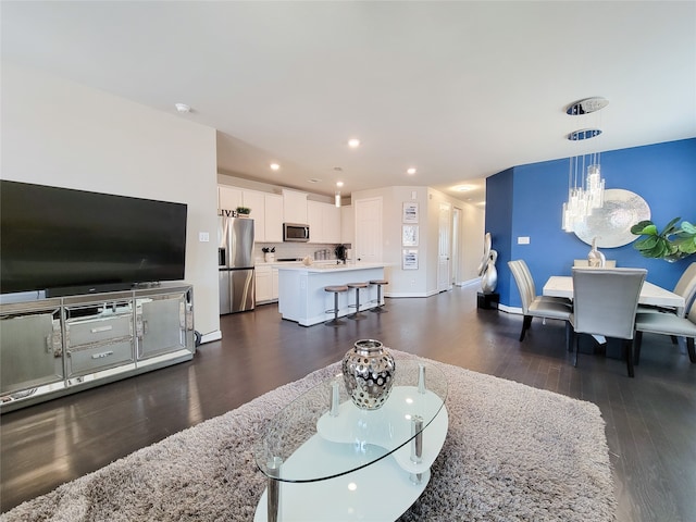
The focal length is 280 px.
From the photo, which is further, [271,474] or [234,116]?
[234,116]

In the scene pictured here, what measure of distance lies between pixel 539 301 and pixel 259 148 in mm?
4479

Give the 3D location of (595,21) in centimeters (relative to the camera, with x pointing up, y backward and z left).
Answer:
(153, -178, -158)

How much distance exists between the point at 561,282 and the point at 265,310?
491 centimetres

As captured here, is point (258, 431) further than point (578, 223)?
No

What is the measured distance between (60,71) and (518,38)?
142 inches

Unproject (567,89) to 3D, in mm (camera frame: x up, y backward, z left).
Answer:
(1563, -2545, -2000)

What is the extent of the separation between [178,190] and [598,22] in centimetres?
385

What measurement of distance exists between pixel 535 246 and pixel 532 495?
458 cm

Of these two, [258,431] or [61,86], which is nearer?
[258,431]

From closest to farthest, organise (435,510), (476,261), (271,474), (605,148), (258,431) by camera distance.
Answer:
(271,474)
(435,510)
(258,431)
(605,148)
(476,261)

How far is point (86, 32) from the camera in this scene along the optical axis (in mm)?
1891

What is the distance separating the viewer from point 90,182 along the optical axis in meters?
2.59

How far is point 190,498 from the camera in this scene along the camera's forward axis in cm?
130

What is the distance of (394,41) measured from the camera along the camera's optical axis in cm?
197

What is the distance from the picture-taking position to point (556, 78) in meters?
2.38

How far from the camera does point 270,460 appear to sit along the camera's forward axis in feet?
3.35

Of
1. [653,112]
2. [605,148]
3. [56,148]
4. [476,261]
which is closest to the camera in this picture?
[56,148]

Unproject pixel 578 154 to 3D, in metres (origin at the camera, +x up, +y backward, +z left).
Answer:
(1.68, -4.43, -3.65)

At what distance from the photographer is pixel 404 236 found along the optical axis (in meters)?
6.73

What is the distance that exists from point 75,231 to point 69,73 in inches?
52.3

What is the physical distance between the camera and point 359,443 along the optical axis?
3.94 ft

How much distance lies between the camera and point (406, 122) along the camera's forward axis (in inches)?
128
